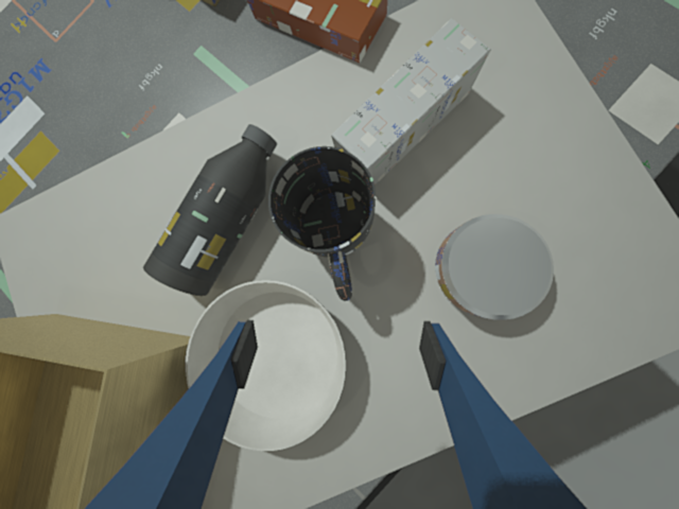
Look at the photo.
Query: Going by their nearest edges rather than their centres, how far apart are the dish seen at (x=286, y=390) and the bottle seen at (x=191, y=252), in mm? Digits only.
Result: 15
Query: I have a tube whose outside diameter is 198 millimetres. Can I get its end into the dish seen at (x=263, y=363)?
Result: No.
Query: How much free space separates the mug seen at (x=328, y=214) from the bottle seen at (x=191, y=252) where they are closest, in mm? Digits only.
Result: 32
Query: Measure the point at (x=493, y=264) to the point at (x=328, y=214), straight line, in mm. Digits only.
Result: 149
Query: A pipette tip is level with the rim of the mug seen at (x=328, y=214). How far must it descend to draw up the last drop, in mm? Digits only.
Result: 81
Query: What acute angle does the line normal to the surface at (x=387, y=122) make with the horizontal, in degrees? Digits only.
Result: 90
